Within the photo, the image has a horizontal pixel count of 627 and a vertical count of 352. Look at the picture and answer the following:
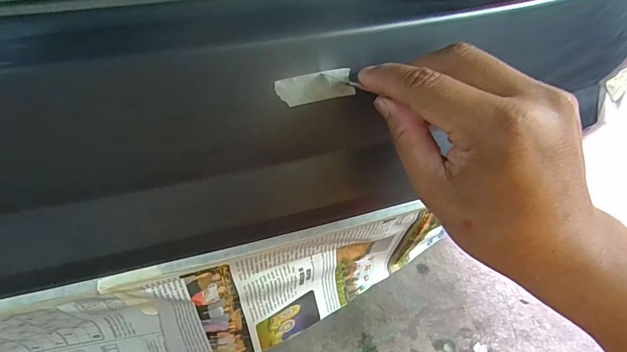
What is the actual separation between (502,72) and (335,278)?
0.271m

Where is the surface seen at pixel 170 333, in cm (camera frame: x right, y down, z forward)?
(-12.8, 14.1, 34.7)

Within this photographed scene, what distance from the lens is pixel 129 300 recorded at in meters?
0.299

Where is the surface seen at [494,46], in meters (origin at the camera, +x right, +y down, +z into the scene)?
(0.122, -0.087, 0.260)

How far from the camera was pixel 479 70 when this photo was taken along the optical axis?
0.190 m

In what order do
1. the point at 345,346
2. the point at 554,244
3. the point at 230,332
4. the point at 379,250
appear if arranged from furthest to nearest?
the point at 345,346
the point at 379,250
the point at 230,332
the point at 554,244

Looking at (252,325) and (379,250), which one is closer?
(252,325)

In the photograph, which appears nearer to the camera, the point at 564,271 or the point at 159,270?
the point at 564,271

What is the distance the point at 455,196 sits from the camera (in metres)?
0.198

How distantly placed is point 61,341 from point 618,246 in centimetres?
40.9

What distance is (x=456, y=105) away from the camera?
0.178 metres

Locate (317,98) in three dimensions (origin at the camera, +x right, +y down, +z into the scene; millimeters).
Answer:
(3, -47, 236)

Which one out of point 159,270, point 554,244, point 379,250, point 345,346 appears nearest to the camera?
point 554,244

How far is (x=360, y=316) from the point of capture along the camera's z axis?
940mm

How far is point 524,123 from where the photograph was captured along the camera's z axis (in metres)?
0.164

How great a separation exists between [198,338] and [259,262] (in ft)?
0.302

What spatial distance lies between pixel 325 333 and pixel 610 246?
0.795m

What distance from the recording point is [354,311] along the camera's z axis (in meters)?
0.951

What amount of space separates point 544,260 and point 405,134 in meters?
0.095

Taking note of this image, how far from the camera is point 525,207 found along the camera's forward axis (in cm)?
17.9

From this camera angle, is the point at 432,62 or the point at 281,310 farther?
the point at 281,310

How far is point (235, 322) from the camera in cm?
33.7
